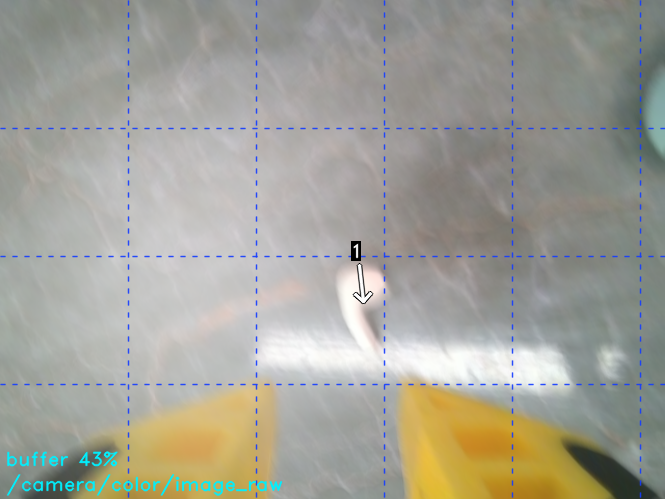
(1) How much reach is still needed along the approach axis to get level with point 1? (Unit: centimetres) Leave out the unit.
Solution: 5.2
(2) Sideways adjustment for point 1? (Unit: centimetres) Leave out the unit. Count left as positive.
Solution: -0.9
